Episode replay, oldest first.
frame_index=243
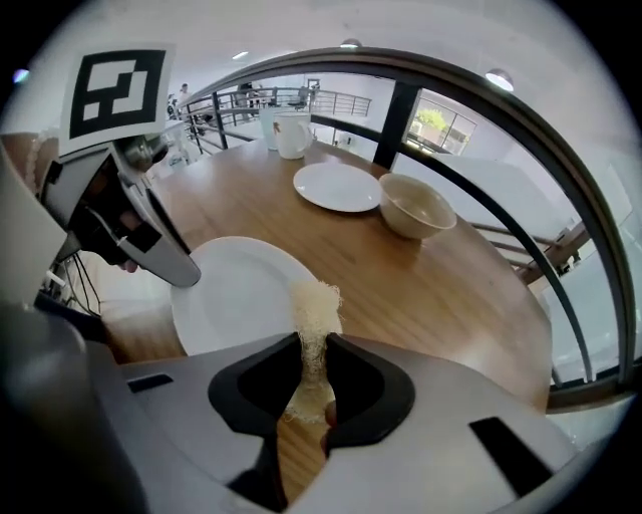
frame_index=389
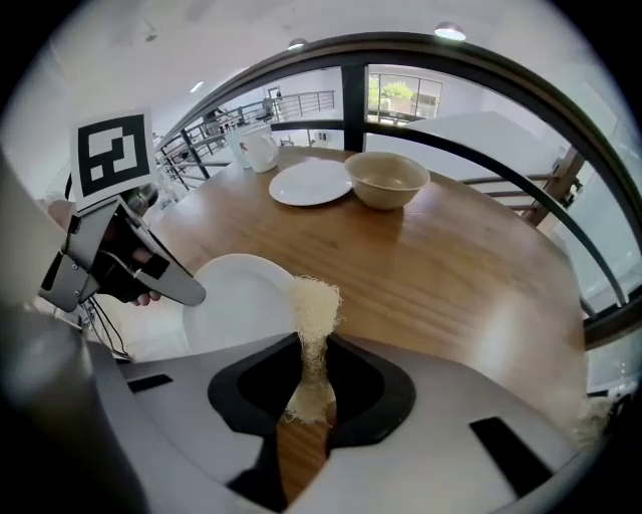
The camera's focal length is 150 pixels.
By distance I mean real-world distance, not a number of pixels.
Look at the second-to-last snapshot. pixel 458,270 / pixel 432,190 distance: 12.8 cm.
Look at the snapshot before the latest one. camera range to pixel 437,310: 14.3 cm.
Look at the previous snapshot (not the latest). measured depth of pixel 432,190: 19.4 cm.
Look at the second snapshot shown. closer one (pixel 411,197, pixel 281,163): Pixel 411,197.
